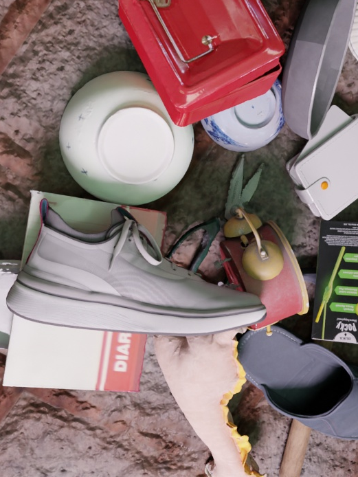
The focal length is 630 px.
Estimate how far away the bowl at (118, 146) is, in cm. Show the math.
Edge pixels: (59, 138), (193, 138)
True size parallel to the image plane ≈ 14.8 cm
Apparent size = 193 − 59 = 134 px
Depth = focal length × true size / apparent size = 630 × 14.8 / 134 = 69.6 cm
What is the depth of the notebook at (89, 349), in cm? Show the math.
Edge pixels: (97, 200), (68, 388)
True size parallel to the image plane ≈ 20.8 cm
Apparent size = √((97 − 68)² + (388 − 200)²) = 190 px
Depth = focal length × true size / apparent size = 630 × 20.8 / 190 = 69.0 cm
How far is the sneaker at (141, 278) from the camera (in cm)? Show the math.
Edge pixels: (13, 283), (266, 311)
True size parallel to the image plane ≈ 26.4 cm
Apparent size = √((266 − 13)² + (311 − 283)²) = 255 px
Depth = focal length × true size / apparent size = 630 × 26.4 / 255 = 65.2 cm
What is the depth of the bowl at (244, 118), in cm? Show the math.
Edge pixels: (203, 127), (281, 85)
True size parallel to the image plane ≈ 10.3 cm
Apparent size = √((281 − 203)² + (127 − 85)²) = 89 px
Depth = focal length × true size / apparent size = 630 × 10.3 / 89 = 72.9 cm
